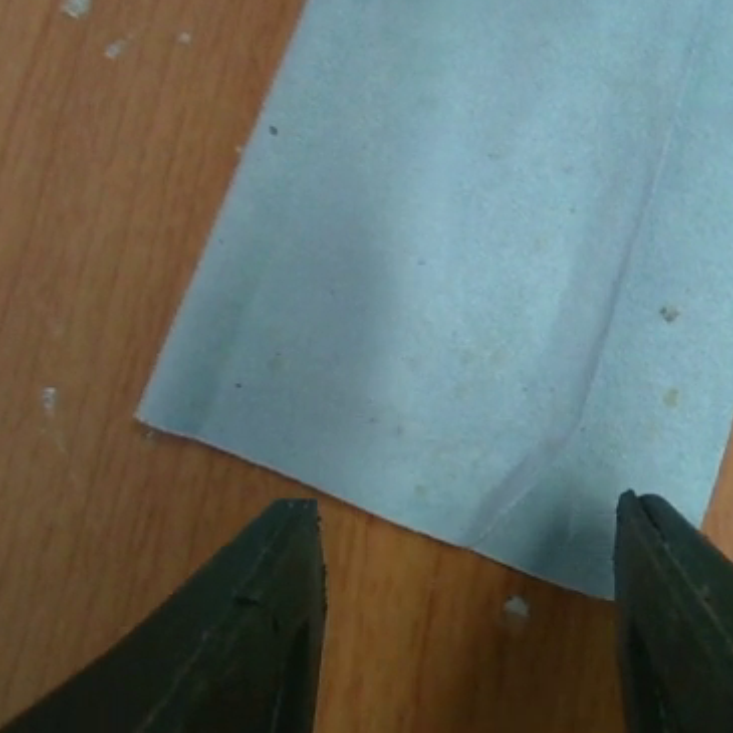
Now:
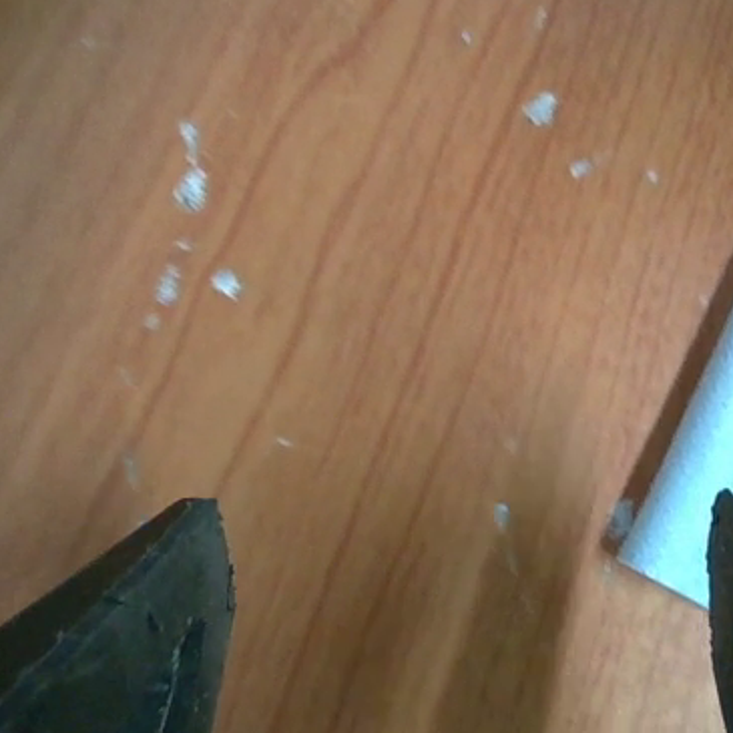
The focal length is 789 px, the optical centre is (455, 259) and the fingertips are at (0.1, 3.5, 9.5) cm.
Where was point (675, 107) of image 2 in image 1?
out of view
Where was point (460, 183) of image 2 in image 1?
[6, 92]
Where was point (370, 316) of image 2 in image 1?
out of view
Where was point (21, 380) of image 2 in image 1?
out of view
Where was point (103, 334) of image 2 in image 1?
out of view
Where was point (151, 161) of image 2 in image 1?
out of view
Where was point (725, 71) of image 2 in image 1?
out of view
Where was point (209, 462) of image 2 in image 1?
out of view
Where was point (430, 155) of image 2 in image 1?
out of view
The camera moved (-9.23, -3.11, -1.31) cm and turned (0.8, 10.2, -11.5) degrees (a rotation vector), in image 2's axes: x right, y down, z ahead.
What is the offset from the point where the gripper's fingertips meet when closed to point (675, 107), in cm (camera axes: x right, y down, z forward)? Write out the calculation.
Match in image 1: out of view, so can't triangulate
Depth ≈ 13.7 cm
Right of the camera = (x − centre x) × depth ÷ focal length = (675 − 455) × 13.7 ÷ 789 = 3.8 cm
Down from the camera = (y − centre y) × depth ÷ focal length = (107 − 259) × 13.7 ÷ 789 = -2.6 cm
Offset = (right, down, depth) − fingertips = (3.8, -2.6, 13.7) − (0.1, 3.5, 9.5) = (3.7, -6.1, 4.2) cm
If I closed now, would that point be between the fingertips? no
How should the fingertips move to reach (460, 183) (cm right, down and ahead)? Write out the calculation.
Match in image 1: (6, 92)
Lens distortion: small
Without the rotation = (6, 92) rotated by (-0.8, -10.2, 11.5) degrees = (-151, -29)
Disparity in x = -151 − 460 = -611 px
Pixels from centre = -151 − 455 = -606 px
Depth = (focal length × move right − pixels from centre × move ahead) ÷ disparity = (789 × (-9.23) − (-606) × (-1.31)) ÷ (-611) = (-7282.47 − 793.86) ÷ (-611) = -8076.33 ÷ (-611) = 13.2 cm
Right of the camera = (x − centre x) × depth ÷ focal length = (460 − 455) × 13.2 ÷ 789 = 0.1 cm
Down from the camera = (y − centre y) × depth ÷ focal length = (183 − 259) × 13.2 ÷ 789 = -1.3 cm
Offset = (right, down, depth) − fingertips = (0.1, -1.3, 13.2) − (0.1, 3.5, 9.5) = (0.0, -4.8, 3.7) cm
If I closed now, would that point be between the fingertips? no
